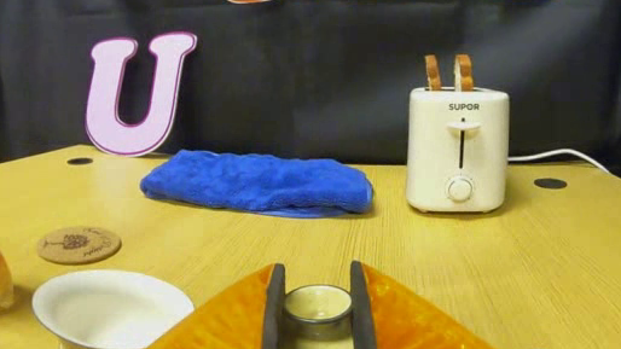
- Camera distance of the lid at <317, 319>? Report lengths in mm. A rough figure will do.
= 125
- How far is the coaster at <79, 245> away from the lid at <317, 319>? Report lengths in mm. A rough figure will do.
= 355
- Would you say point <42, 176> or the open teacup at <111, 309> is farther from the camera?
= point <42, 176>
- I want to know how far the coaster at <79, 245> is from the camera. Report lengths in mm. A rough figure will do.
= 370
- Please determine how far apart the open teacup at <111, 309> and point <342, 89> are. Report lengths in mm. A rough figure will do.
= 656
